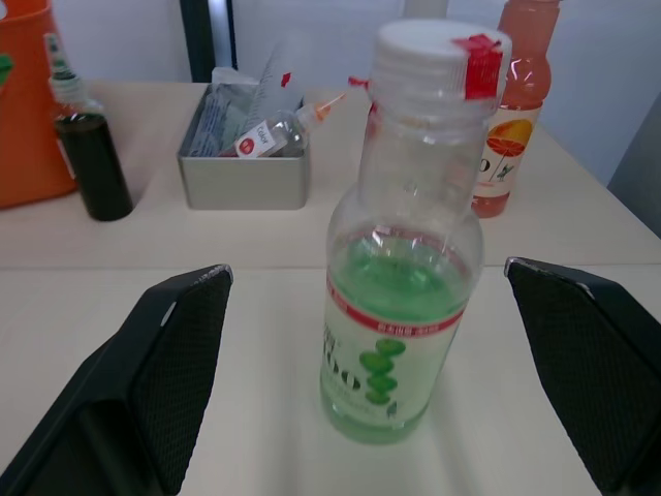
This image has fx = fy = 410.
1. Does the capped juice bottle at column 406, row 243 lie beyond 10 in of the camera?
no
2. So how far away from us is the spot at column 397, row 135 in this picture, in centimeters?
12.0 cm, roughly.
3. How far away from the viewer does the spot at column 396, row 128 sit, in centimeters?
Estimated at 11.9 cm.
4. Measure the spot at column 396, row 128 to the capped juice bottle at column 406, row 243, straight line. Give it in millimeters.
~40 mm
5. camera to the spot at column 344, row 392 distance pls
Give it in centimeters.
18.8 cm, roughly.
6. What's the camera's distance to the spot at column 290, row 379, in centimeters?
About 24.1 cm from the camera.
